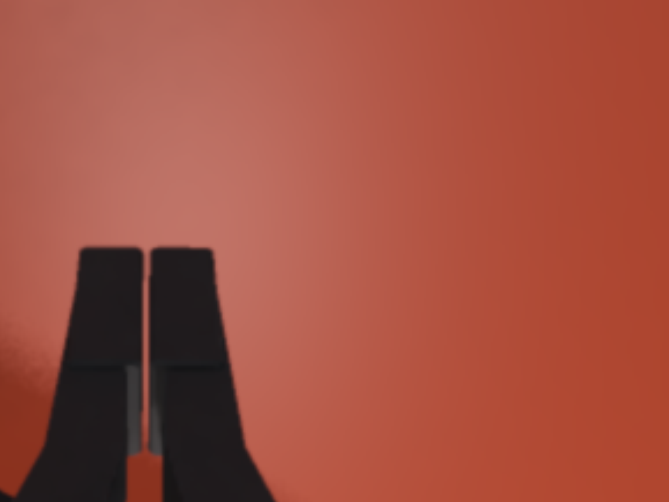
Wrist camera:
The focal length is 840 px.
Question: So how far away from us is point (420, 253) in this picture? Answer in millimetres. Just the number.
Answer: 431

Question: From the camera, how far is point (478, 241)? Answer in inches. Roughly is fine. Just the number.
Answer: 17

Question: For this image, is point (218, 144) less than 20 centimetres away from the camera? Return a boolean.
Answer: False

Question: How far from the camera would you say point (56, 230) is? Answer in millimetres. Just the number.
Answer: 380

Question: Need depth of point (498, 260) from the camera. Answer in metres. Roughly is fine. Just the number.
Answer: 0.44

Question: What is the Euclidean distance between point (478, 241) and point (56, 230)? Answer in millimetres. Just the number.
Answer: 202

